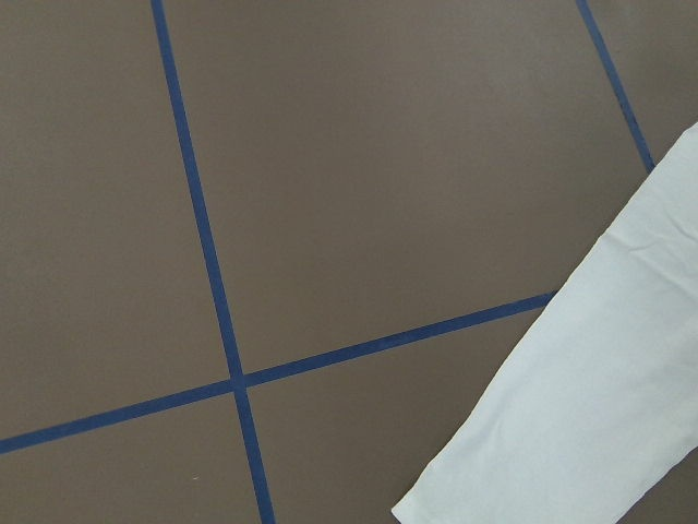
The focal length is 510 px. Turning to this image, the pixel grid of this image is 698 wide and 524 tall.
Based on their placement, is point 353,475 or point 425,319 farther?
point 425,319

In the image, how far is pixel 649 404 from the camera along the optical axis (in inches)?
16.27

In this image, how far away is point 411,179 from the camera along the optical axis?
444 millimetres

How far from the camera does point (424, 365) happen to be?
41.0 cm

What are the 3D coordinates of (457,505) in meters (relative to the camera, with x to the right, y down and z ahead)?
(0.082, 0.183, 0.386)

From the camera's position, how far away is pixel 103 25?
1.497 feet

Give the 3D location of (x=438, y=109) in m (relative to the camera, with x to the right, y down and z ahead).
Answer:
(0.081, -0.141, 0.461)

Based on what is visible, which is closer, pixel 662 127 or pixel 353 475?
pixel 353 475

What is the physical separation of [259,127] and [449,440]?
30.6 centimetres

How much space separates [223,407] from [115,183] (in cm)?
20.6

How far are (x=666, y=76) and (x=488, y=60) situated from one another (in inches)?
6.93

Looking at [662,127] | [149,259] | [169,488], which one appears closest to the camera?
[169,488]

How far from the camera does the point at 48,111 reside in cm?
43.5

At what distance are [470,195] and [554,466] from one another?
230 mm

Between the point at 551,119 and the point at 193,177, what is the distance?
0.33 metres

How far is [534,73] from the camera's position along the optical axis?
1.560 feet

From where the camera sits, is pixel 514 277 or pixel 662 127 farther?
pixel 662 127

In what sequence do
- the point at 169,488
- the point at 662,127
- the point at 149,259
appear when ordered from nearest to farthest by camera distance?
the point at 169,488, the point at 149,259, the point at 662,127

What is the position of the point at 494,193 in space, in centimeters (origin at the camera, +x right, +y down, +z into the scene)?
(12.8, -6.3, 44.6)

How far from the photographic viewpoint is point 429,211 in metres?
0.44

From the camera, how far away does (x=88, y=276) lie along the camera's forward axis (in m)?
0.41

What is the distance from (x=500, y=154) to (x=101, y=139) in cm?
34.7

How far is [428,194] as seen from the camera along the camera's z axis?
442 millimetres
